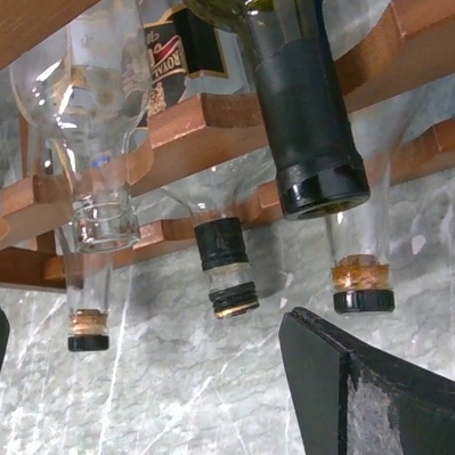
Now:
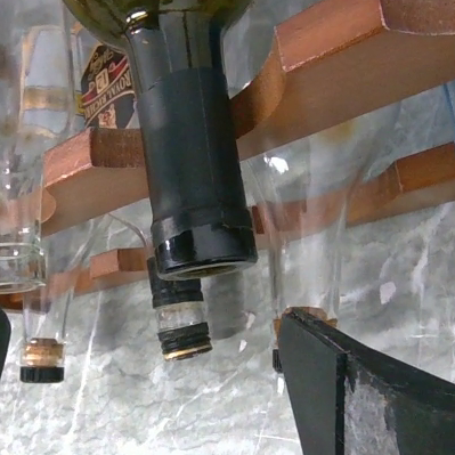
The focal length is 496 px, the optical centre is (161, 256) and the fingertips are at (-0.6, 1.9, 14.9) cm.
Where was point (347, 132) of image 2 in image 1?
[391, 100]
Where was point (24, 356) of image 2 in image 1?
[71, 327]
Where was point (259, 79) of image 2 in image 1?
[361, 46]
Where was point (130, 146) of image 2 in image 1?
[234, 109]
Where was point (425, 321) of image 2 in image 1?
[454, 265]
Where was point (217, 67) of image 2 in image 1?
[323, 37]
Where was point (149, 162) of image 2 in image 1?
[271, 119]
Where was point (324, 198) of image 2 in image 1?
[373, 158]
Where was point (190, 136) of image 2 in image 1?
[311, 94]
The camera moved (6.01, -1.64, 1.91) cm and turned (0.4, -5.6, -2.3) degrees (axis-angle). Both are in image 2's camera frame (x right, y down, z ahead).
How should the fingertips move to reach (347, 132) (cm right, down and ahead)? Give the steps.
Same point in image 1: (391, 100)
Lens distortion: small
Corrected for the turn = (391, 100) rotated by (-0.4, 5.6, 2.3) degrees = (459, 106)
Shift in x = 459 - 347 = 112 px
Pixels from centre = 459 - 161 = 298 px
Depth = (focal length · move right - pixels from centre · move ahead) / shift = (496 · 6.01 - 298 · 1.91) / 112 = (2980.96 - 569.18) / 112 = 2411.78 / 112 = 21.5 cm
Right of the camera = (x - centre x) · depth / focal length = (347 - 161) · 21.5 / 496 = 8.1 cm
Down from the camera = (y - centre y) · depth / focal length = (132 - 256) · 21.5 / 496 = -5.4 cm
From the fingertips = (right, down, depth) - fingertips = (8.1, -5.4, 21.5) - (-0.6, 1.9, 14.9) = (8.7, -7.3, 6.6) cm
Between the fingers? no
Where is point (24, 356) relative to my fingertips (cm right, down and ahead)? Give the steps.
Same point in image 1: (71, 327)
Lens distortion: small
Corrected for the turn = (71, 327) rotated by (-0.4, 5.6, 2.3) degrees = (117, 327)
Shift in x = 117 - 24 = 93 px
Pixels from centre = 117 - 161 = -44 px
Depth = (focal length · move right - pixels from centre · move ahead) / shift = (496 · 6.01 - (-44) · 1.91) / 93 = (2980.96 - (-84.04)) / 93 = 3065 / 93 = 33.0 cm
Right of the camera = (x - centre x) · depth / focal length = (24 - 161) · 33.0 / 496 = -9.1 cm
Down from the camera = (y - centre y) · depth / focal length = (356 - 256) · 33.0 / 496 = 6.7 cm
From the fingertips = (right, down, depth) - fingertips = (-9.1, 6.7, 33.0) - (-0.6, 1.9, 14.9) = (-8.5, 4.8, 18.1) cm
Between the fingers? no
